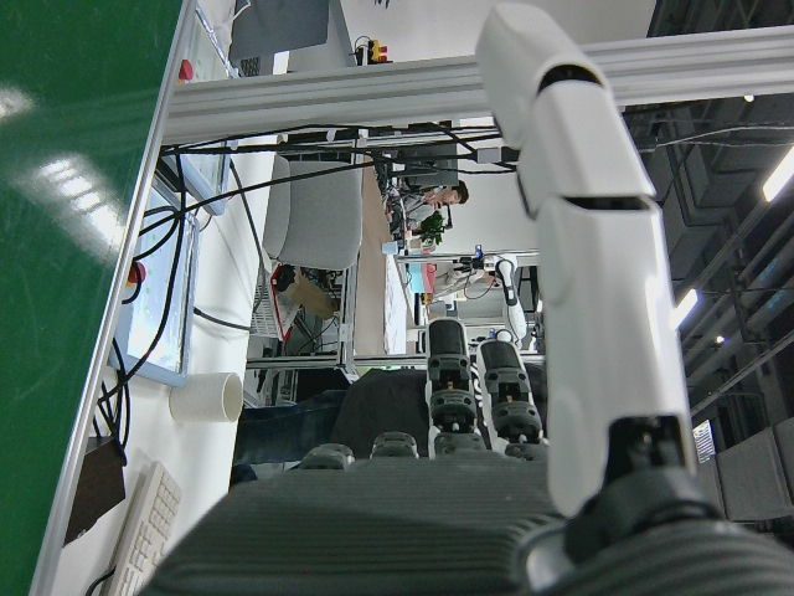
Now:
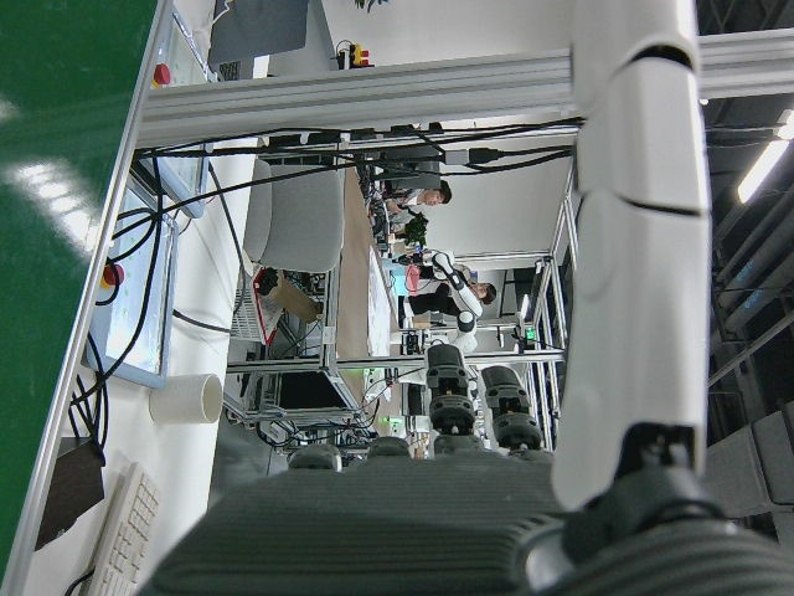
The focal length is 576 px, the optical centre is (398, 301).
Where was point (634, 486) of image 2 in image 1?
on the gripper
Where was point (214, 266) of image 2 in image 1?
[234, 263]
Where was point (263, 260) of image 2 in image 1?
[281, 256]
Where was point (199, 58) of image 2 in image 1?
[220, 54]
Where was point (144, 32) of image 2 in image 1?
[170, 26]
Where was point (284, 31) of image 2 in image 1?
[304, 27]
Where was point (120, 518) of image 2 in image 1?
[141, 517]
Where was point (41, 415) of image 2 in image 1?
[66, 420]
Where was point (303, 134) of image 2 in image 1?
[328, 132]
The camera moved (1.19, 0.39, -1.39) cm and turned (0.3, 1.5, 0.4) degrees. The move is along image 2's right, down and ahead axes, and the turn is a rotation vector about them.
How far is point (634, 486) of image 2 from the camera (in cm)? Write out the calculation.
Same point in image 1: it moves with the camera, so can't triangulate
Depth ≈ 8.6 cm
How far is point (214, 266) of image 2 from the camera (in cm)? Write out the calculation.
Same point in image 1: (234, 263)
Lens distortion: small
With the camera's turn undone = (234, 263) rotated by (-0.3, -1.5, -0.4) degrees = (217, 267)
Shift in x = 217 - 214 = 3 px, too small to triangulate
Depth ≈ 122.6 cm
